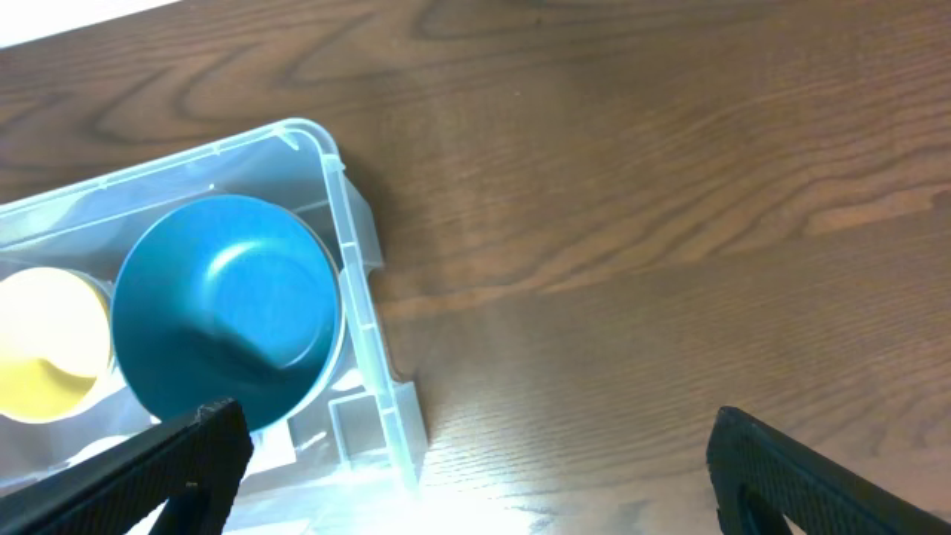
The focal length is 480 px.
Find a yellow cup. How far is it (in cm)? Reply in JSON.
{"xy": [57, 364], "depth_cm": 40.2}
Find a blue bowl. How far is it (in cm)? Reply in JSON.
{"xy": [229, 318], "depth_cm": 39.5}
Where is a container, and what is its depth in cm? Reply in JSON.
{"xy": [335, 467], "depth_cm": 41.3}
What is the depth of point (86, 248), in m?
0.386
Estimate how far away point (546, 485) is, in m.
0.397
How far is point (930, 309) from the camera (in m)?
0.379
